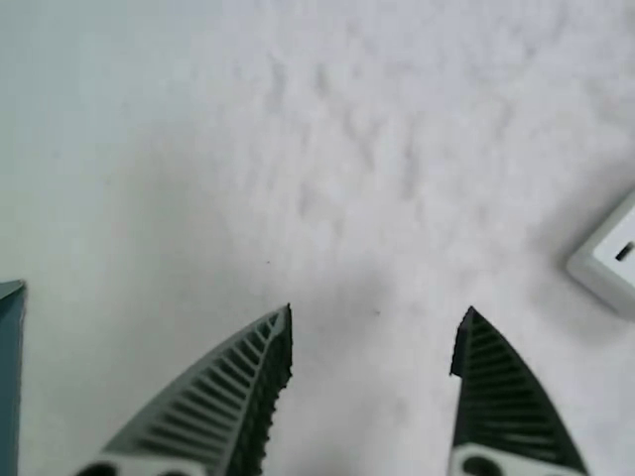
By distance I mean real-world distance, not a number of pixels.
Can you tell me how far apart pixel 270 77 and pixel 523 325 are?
4.90 inches

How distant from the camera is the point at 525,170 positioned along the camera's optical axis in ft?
0.479

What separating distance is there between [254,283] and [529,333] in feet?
0.297

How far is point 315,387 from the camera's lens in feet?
0.493

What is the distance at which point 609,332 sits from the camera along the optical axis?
133 mm

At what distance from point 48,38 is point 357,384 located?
19.9 centimetres

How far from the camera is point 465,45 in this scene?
15.8 cm

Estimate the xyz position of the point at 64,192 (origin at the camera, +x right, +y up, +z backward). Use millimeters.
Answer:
(-101, 16, -188)

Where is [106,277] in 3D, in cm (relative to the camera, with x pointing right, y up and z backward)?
(-7.8, -1.7, -17.6)

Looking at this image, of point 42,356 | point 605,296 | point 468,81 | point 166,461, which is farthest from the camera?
point 42,356

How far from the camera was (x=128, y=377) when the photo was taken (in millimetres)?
166

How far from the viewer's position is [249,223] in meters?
0.166

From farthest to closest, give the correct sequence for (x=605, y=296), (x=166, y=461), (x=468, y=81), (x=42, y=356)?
(x=42, y=356) > (x=468, y=81) > (x=605, y=296) > (x=166, y=461)

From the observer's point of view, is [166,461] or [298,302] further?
[298,302]

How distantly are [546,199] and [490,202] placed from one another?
0.016m

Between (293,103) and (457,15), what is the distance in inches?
2.58

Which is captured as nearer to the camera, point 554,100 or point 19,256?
point 554,100

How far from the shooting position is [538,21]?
0.153m

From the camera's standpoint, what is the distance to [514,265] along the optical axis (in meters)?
0.142

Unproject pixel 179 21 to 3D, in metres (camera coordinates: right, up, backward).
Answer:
(-0.053, 0.088, -0.189)

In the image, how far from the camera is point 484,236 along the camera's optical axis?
0.478ft

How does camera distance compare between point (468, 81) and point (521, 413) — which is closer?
point (521, 413)
